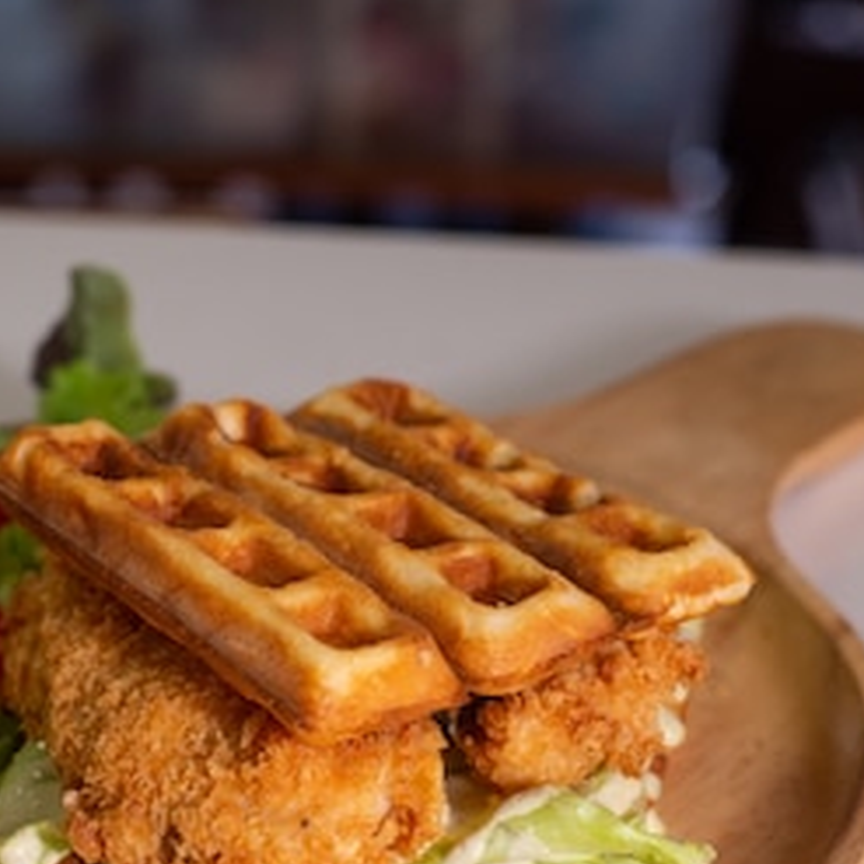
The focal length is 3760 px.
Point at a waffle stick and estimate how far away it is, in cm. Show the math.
Location: (225, 582)
Edge pixels: (8, 445), (435, 711)
Size in the image = sqrt((435 - 8)^2 + (711 - 445)^2) = 503 px
True size ≈ 9.2 cm
Depth = focal length * true size / size in the image = 3760 * 9.2 / 503 = 68.8 cm
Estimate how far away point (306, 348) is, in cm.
94.9
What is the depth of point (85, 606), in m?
0.71
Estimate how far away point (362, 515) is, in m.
0.72
